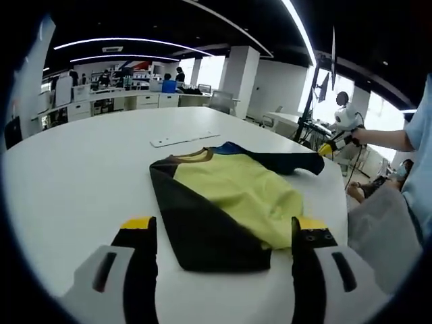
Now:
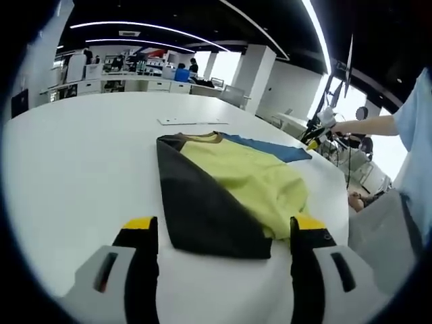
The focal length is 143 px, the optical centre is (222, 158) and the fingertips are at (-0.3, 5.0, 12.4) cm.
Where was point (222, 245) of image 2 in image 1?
[224, 261]
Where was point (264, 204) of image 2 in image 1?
[260, 221]
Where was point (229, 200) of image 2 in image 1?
[225, 220]
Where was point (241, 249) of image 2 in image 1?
[242, 263]
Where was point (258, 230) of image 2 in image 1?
[256, 243]
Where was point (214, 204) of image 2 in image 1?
[212, 226]
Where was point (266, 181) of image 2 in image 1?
[260, 196]
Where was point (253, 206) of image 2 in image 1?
[249, 223]
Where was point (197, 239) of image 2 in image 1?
[199, 259]
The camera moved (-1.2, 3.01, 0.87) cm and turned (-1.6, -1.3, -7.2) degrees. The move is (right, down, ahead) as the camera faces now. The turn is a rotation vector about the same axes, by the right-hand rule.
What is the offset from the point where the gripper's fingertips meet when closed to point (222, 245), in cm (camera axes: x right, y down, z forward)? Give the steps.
In image 1: (224, 261)
Lens distortion: too large to triangulate
Depth by eye ≈ 14.3 cm
Right of the camera ≈ 0.0 cm
Down from the camera ≈ 10.1 cm
From the fingertips = (right, down, depth) - fingertips = (0.0, 10.1, 14.3) - (-0.3, 5.0, 12.4) = (0.3, 5.1, 1.9) cm
Between the fingers? no
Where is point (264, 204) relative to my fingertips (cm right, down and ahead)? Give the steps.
In image 1: (260, 221)
Lens distortion: too large to triangulate
Depth by eye ≈ 19.7 cm
Right of the camera ≈ 6.2 cm
Down from the camera ≈ 6.9 cm
From the fingertips = (right, down, depth) - fingertips = (6.2, 6.9, 19.7) - (-0.3, 5.0, 12.4) = (6.5, 1.9, 7.3) cm
Between the fingers? no
